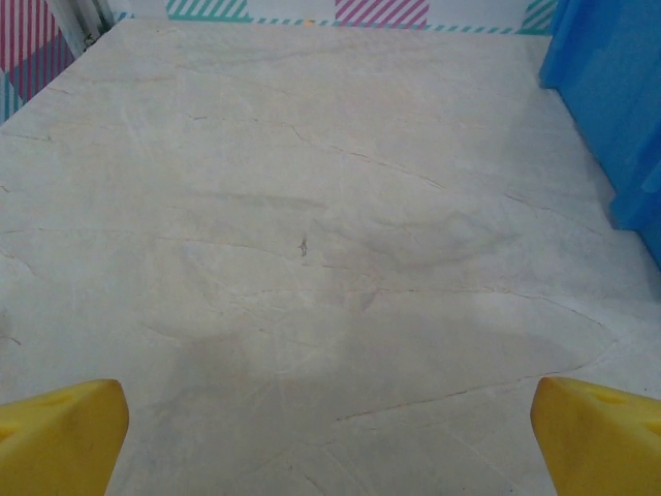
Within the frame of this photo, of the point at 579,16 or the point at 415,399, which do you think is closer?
the point at 415,399

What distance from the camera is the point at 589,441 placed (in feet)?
0.24

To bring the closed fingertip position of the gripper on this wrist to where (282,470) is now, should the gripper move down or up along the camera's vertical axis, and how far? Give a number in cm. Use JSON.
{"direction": "down", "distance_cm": 3.9}

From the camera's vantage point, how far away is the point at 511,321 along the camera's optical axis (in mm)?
169

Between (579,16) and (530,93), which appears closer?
(579,16)

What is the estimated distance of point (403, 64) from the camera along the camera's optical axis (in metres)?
0.32

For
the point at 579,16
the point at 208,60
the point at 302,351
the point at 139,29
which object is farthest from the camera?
the point at 139,29

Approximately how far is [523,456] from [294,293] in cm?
10.5

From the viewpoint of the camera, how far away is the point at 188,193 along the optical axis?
0.22 metres

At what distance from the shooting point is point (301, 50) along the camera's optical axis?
0.34 meters

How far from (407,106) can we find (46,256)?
23.2 cm

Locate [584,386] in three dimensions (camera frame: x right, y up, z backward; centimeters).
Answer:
(5.4, -2.9, -8.3)

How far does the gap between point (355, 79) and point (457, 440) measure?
9.98 inches

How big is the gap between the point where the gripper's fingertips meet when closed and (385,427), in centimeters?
6.1

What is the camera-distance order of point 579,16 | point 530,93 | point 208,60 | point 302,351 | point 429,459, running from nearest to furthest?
point 429,459 → point 302,351 → point 579,16 → point 530,93 → point 208,60

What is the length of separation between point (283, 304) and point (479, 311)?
0.277ft

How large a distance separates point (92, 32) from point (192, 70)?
183mm

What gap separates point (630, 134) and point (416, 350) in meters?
0.15

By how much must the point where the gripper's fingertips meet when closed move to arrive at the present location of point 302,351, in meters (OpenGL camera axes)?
(-0.010, -0.006, -0.070)

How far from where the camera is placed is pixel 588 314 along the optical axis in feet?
0.56

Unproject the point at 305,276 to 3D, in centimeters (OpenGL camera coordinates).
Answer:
(-0.9, -1.2, -18.6)

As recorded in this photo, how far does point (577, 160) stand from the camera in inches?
9.31

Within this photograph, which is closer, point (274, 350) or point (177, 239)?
point (274, 350)

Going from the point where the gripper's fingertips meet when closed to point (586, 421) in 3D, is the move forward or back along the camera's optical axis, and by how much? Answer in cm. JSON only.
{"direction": "back", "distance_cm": 1.7}

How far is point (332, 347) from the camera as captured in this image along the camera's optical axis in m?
0.16

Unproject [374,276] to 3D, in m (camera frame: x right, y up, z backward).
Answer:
(0.023, -0.012, -0.186)

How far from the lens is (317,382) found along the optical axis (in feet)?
0.51
